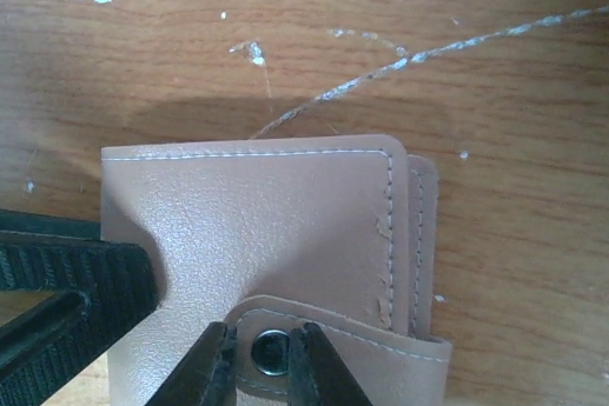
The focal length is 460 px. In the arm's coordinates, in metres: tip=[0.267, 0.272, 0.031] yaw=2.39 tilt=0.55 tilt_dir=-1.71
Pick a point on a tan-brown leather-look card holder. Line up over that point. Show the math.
Tan-brown leather-look card holder: at (266, 234)
Going straight down, the gripper lands at: (267, 341)
Gap right in the picture ≈ 0.000 m
Gap up in the picture ≈ 0.022 m
Picture right, in the arm's axes = (cos(yaw), sin(yaw)) = (cos(2.39), sin(2.39)) = (-0.731, 0.683)
Picture up, in the arm's axes = (-sin(yaw), cos(yaw)) = (-0.683, -0.731)
Move = gap right * picture right + gap up * picture up = 0.000 * (-0.731, 0.683) + 0.022 * (-0.683, -0.731) = (-0.015, -0.016) m
Target = tip + move = (0.267, 0.272) + (-0.015, -0.016) = (0.252, 0.256) m
Distance to move = sqrt((-0.015)^2 + (-0.016)^2) = 0.022 m
Lined up already (within 0.02 m)? 0.022 >= 0.02, so no
